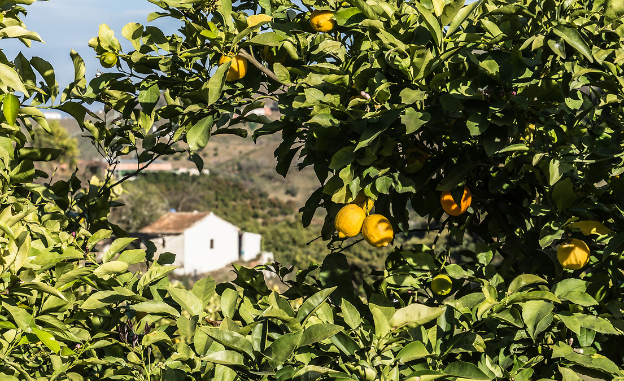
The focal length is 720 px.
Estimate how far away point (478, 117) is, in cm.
149.9
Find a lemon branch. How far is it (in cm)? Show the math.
Position in the image: (260, 66)
Opposite edges: (238, 49), (289, 87)
Apparent span = sqrt((289 - 238)^2 + (87 - 49)^2) = 64 px
True span: about 13.3 cm
Depth = focal length * true span / apparent span = 720 * 13.3 / 64 = 149.6 cm
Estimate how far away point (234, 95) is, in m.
1.531
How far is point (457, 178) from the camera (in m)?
1.512
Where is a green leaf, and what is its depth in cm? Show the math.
Position in the image: (415, 315)
Opposite edges: (390, 320), (444, 310)
Apparent span = sqrt((444 - 390)^2 + (320 - 310)^2) = 55 px
True span: about 11.3 cm
Depth = focal length * true span / apparent span = 720 * 11.3 / 55 = 147.9 cm
